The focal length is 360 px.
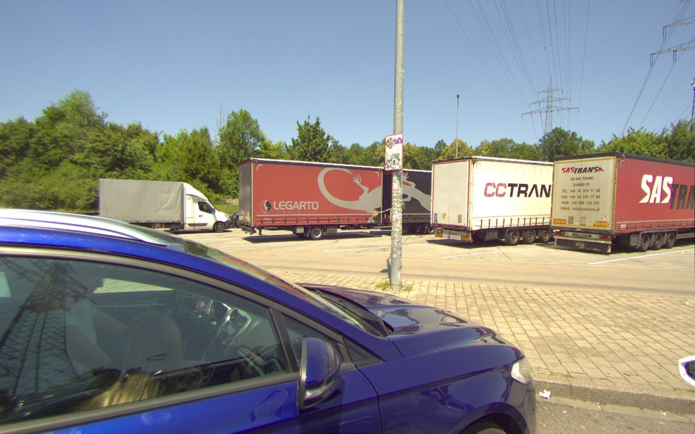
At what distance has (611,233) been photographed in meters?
17.3

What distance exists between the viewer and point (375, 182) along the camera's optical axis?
2088 centimetres

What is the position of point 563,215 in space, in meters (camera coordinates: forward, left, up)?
(15.91, -9.52, 0.19)

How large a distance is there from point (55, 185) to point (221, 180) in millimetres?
15263

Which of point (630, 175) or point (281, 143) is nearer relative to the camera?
point (630, 175)

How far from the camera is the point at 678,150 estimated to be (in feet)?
119

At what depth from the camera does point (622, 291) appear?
6470 millimetres

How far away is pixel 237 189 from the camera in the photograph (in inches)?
762

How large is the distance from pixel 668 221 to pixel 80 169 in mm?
45161

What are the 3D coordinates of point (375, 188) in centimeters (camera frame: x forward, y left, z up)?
(2100, -146, 178)

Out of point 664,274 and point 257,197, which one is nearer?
point 664,274

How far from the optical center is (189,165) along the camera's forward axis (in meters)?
36.2

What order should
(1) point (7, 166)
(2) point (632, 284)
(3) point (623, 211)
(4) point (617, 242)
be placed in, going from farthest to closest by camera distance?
1. (1) point (7, 166)
2. (4) point (617, 242)
3. (3) point (623, 211)
4. (2) point (632, 284)

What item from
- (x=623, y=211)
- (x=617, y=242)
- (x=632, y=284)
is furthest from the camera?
(x=617, y=242)

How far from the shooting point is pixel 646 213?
15.9 metres

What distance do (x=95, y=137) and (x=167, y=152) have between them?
26.1 feet

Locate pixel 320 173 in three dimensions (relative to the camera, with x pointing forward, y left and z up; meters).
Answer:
(19.11, 1.57, 2.40)

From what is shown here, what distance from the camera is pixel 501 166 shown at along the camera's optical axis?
55.2ft

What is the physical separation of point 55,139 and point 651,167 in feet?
184

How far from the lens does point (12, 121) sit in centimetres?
3972

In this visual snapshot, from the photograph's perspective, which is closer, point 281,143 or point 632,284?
point 632,284

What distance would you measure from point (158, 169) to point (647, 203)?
133 feet

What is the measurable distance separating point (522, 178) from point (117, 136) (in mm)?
39302
